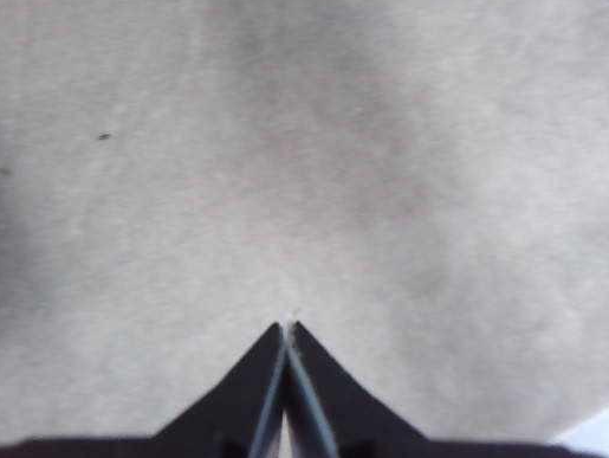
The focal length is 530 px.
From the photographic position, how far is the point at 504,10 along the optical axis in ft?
1.172

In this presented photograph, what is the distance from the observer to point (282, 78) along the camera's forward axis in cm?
31.3

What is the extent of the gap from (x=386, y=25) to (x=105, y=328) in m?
0.242

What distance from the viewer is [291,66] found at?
0.316m

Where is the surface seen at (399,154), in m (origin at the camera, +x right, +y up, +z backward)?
(0.057, 0.045, -0.325)

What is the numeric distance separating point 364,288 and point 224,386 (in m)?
0.219

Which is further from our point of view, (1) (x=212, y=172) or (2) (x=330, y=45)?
(2) (x=330, y=45)

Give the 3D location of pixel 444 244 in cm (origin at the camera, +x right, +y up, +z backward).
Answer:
(8.4, -0.9, -32.4)

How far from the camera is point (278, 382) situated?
10.4 cm

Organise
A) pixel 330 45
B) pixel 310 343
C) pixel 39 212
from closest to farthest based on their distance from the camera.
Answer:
pixel 310 343, pixel 39 212, pixel 330 45

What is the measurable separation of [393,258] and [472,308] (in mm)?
57

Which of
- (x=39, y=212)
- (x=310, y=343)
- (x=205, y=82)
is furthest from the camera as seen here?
(x=205, y=82)

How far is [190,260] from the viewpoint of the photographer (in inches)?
11.36

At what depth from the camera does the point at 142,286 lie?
281 mm

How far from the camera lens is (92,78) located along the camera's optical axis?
0.290 m

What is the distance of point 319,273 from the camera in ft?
0.996

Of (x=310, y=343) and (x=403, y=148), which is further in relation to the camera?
(x=403, y=148)

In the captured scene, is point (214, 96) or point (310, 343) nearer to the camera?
point (310, 343)

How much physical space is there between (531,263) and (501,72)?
0.405 feet

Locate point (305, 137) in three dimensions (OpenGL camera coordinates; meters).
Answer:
(0.001, 0.053, -0.312)

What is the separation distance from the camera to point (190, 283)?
0.287 m

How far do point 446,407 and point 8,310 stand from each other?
242 millimetres

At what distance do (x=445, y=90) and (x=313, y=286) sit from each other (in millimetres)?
150
